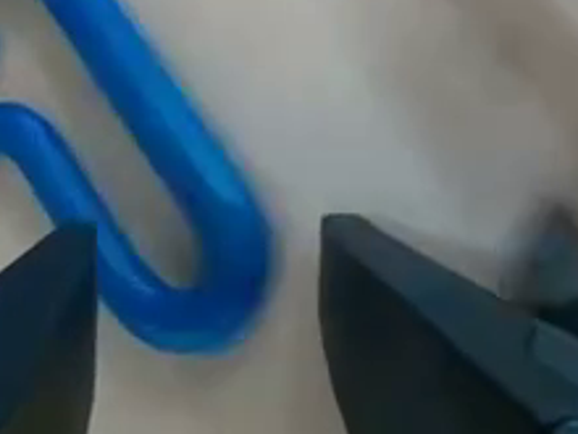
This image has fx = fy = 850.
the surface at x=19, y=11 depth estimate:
12.1 cm
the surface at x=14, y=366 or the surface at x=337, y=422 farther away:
the surface at x=337, y=422
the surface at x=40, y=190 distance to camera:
11.6 cm
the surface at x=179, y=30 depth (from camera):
11.2 cm
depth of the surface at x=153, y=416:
11.3 cm
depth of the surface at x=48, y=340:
7.3 cm
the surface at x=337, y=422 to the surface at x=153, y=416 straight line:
2.4 cm
